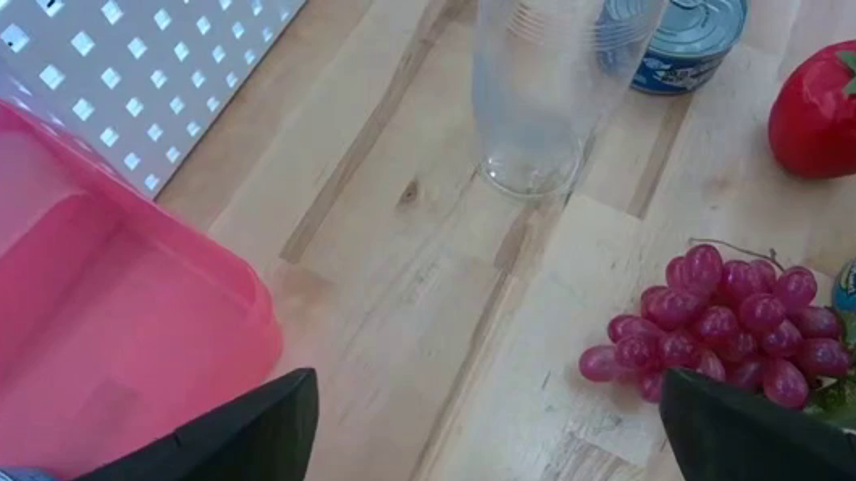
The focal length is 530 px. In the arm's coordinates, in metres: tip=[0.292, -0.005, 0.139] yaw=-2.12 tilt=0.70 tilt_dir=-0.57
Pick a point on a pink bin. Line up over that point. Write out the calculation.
Pink bin: pixel (102, 331)
Going straight down, the gripper lands at: (464, 445)
Error right in the image ~ -0.191 m
Error up in the image ~ 0.059 m
Image right, in the arm's axes = (cos(yaw), sin(yaw)) = (cos(-2.12), sin(-2.12)) = (-0.522, -0.853)
Image up, in the arm's axes = (-sin(yaw), cos(yaw)) = (0.853, -0.522)
Move = error right * image right + error up * image up = -0.191 * (-0.522, -0.853) + 0.059 * (0.853, -0.522) = (0.150, 0.132) m
New position = tip + move = (0.292, -0.005) + (0.150, 0.132) = (0.442, 0.127) m
Distance to move = sqrt(0.150**2 + 0.132**2) = 0.200 m
Lined up before moving (within 0.02 m)? 0.200 >= 0.02, so no
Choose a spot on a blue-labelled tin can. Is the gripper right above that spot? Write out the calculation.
Blue-labelled tin can: pixel (696, 34)
Going straight down, the gripper lands at: (464, 445)
Error right in the image ~ 0.139 m
Error up in the image ~ 0.228 m
Image right, in the arm's axes = (cos(yaw), sin(yaw)) = (cos(-2.12), sin(-2.12)) = (-0.522, -0.853)
Image up, in the arm's axes = (-sin(yaw), cos(yaw)) = (0.853, -0.522)
Move = error right * image right + error up * image up = 0.139 * (-0.522, -0.853) + 0.228 * (0.853, -0.522) = (0.122, -0.238) m
New position = tip + move = (0.292, -0.005) + (0.122, -0.238) = (0.414, -0.243) m
Distance to move = sqrt(0.122**2 + (-0.238)**2) = 0.267 m
Lined up (within 0.02 m)? 0.267 >= 0.02, so no
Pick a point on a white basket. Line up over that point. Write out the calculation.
White basket: pixel (126, 70)
Going straight down, the gripper lands at: (464, 445)
Error right in the image ~ -0.161 m
Error up in the image ~ 0.167 m
Image right, in the arm's axes = (cos(yaw), sin(yaw)) = (cos(-2.12), sin(-2.12)) = (-0.522, -0.853)
Image up, in the arm's axes = (-sin(yaw), cos(yaw)) = (0.853, -0.522)
Move = error right * image right + error up * image up = -0.161 * (-0.522, -0.853) + 0.167 * (0.853, -0.522) = (0.226, 0.050) m
New position = tip + move = (0.292, -0.005) + (0.226, 0.050) = (0.518, 0.045) m
Distance to move = sqrt(0.226**2 + 0.050**2) = 0.231 m
Lined up before moving (within 0.02 m)? 0.231 >= 0.02, so no
